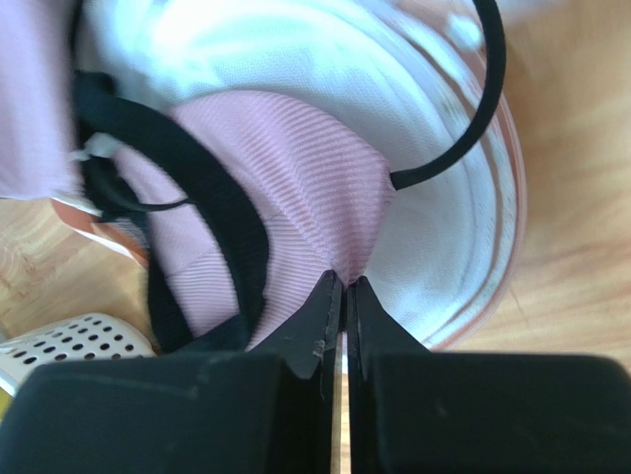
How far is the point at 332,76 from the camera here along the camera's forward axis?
0.141 m

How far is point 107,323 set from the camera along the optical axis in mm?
332

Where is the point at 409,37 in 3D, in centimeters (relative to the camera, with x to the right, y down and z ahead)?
(2.8, -5.9, 12.2)

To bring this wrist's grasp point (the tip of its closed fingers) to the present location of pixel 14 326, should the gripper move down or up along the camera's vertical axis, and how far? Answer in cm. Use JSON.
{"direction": "down", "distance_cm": 8.9}

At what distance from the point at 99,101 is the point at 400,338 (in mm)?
153

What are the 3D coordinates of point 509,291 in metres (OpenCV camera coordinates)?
(0.074, 0.021, 0.156)

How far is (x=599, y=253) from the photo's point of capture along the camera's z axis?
0.432 feet

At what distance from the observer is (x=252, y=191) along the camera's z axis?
16.1 cm

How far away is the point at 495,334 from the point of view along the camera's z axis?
168mm

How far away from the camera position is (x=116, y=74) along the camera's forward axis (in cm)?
18.0

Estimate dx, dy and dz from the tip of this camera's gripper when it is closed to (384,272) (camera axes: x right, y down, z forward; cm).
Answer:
(1.5, -0.3, 1.2)

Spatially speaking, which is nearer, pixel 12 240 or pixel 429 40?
pixel 429 40

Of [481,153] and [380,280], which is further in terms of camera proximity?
[380,280]

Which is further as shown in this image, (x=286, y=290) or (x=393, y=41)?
(x=286, y=290)

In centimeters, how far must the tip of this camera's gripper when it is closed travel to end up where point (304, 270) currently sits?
1.9

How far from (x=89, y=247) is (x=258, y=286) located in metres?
0.210

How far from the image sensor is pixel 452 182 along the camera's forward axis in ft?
0.448

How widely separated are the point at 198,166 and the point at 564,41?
0.415ft

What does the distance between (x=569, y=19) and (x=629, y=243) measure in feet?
0.229

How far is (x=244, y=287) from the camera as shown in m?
0.165

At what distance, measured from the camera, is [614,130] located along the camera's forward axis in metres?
0.114

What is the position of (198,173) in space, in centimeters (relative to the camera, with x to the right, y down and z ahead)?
(-4.3, -2.4, 16.1)

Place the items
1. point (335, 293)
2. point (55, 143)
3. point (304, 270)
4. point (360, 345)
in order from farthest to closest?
point (55, 143), point (304, 270), point (335, 293), point (360, 345)

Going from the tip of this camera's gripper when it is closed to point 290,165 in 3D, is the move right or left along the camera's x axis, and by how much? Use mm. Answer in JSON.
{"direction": "left", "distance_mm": 19}

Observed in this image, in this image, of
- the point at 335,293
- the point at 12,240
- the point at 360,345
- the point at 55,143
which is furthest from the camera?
the point at 12,240

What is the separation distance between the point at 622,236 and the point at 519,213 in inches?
1.29

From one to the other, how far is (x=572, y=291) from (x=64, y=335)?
0.325 metres
